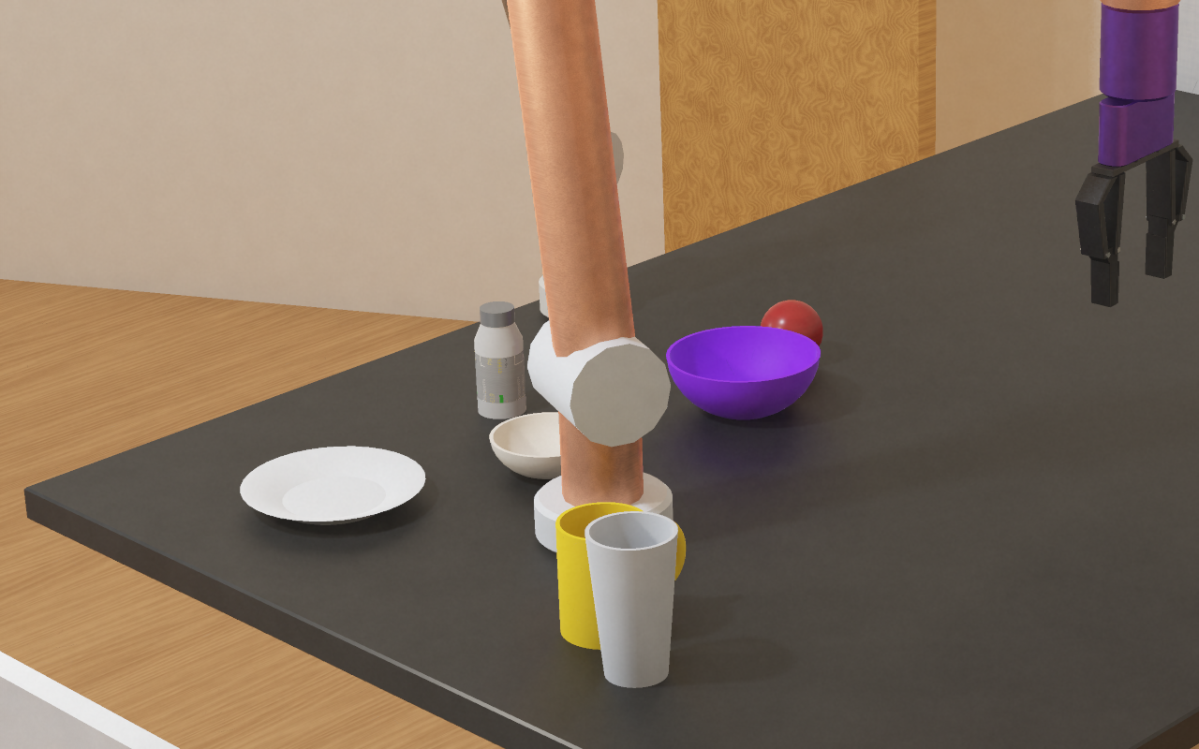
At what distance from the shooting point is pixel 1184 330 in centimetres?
274.3

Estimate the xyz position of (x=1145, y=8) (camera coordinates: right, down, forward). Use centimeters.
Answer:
(43.1, -28.9, 237.5)

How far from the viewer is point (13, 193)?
535.4 centimetres

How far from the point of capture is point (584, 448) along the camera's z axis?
2321 mm

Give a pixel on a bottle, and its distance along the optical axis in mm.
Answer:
[499,362], 2588 mm

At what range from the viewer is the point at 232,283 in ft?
17.30

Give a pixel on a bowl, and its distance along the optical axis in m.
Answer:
[743, 370], 2.652 m

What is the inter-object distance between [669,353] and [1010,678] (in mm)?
575

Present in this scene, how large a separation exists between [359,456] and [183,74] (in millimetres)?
2755

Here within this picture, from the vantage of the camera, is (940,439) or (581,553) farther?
(940,439)

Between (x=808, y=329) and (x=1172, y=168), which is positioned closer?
(x=1172, y=168)

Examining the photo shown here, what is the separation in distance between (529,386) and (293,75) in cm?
250.1

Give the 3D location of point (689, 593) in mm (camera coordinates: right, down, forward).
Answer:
(68, 166, 2275)

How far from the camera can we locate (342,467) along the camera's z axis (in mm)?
2501

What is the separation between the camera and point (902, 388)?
2.64 metres

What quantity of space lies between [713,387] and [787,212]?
591mm

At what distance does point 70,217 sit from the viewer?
5.33 metres

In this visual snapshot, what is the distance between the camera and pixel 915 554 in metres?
2.32

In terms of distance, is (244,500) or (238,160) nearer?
(244,500)
